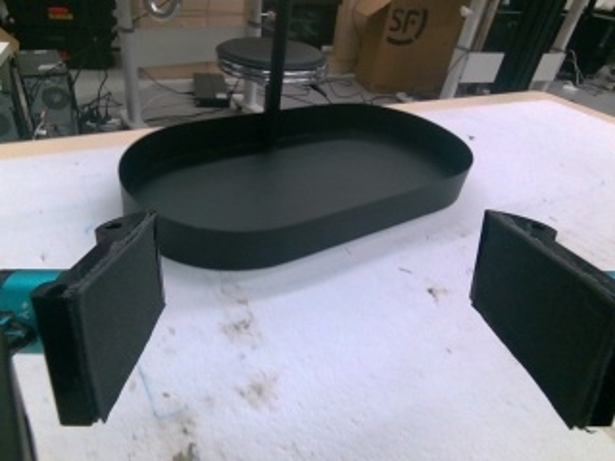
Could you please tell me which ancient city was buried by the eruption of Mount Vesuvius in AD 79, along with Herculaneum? Pompeii was buried by that eruption.
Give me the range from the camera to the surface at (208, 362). 19.8 cm
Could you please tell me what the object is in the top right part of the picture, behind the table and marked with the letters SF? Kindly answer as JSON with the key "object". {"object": "brown cardboard box"}
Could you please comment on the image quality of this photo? The photo is evenly lit but a little soft and grainy.
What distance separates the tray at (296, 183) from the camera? 34.2 cm
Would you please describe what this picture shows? A black oval tray with a raised rim and an upright black post sits on a stained white tabletop between two dark gripper fingers, with a stool, a cardboard box and cables in the background.
